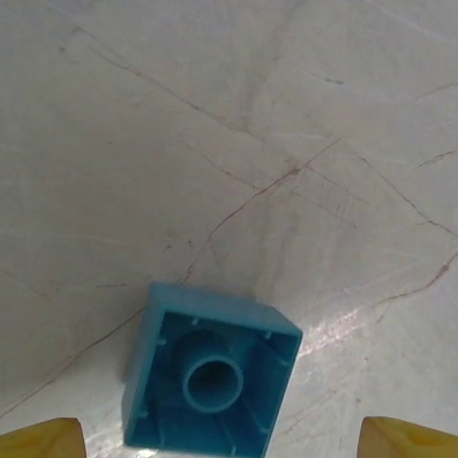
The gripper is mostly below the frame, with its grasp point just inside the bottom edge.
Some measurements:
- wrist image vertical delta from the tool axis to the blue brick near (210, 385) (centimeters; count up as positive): 0.5
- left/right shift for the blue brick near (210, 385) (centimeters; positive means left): 0.2
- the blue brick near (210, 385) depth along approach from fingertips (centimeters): 1.2
